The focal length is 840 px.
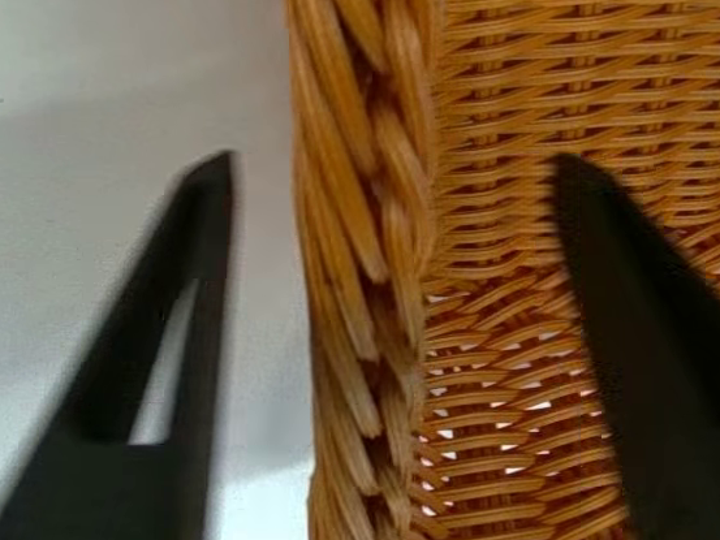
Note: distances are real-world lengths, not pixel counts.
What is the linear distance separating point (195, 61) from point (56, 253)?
0.168 ft

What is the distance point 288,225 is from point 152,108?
1.75 inches

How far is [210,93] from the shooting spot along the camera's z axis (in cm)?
17.2

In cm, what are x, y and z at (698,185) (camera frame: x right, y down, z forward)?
(9.4, -2.4, 23.3)

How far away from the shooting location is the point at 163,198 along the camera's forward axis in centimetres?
18.1

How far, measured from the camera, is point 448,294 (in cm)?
22.2

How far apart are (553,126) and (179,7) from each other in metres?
0.095

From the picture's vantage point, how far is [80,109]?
16.3 centimetres

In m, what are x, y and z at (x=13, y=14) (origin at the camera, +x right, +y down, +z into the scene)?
(-0.063, -0.046, 0.148)

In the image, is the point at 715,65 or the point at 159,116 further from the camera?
the point at 715,65

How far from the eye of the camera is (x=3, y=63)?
15.2cm

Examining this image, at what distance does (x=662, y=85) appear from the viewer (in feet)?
0.687

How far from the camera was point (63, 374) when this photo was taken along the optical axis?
19.6cm

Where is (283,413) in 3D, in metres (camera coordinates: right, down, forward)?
(-0.021, 0.039, 0.233)

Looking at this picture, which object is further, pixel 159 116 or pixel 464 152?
pixel 464 152

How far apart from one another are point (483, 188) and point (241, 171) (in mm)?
61

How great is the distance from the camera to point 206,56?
167mm

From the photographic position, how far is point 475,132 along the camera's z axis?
198mm

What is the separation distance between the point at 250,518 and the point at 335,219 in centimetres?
15.3
